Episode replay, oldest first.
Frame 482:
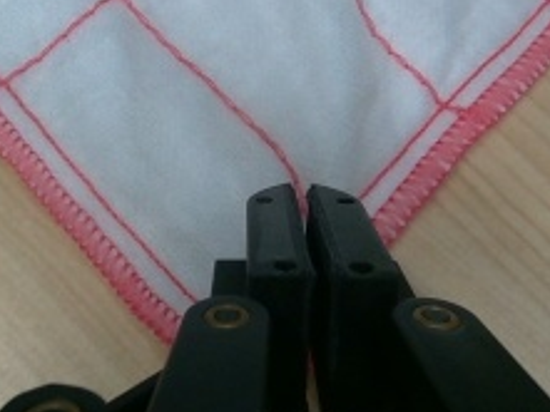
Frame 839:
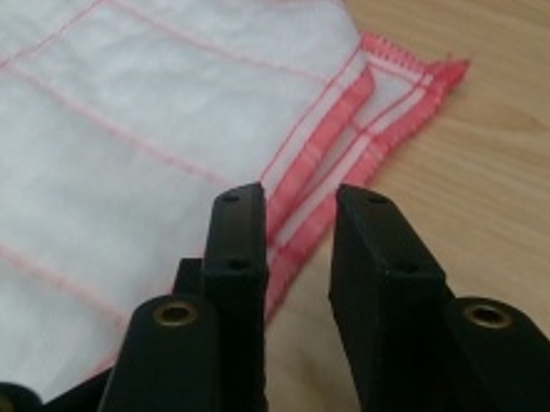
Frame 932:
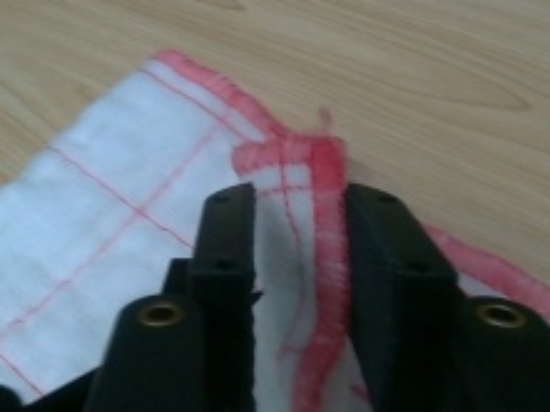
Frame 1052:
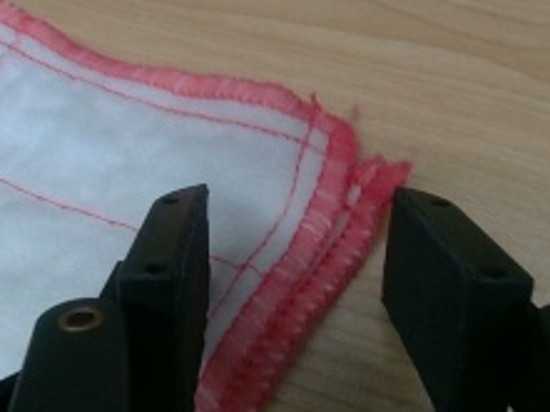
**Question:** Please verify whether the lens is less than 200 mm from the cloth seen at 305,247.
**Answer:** Yes.

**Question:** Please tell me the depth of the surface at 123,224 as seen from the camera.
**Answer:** 105 mm.

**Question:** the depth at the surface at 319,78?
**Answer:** 144 mm.

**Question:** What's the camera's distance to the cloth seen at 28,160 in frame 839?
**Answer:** 146 mm.

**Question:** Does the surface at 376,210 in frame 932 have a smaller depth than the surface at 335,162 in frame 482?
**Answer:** Yes.

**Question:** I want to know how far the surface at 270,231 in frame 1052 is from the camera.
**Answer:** 119 mm.

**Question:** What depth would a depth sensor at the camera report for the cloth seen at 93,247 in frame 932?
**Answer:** 125 mm.

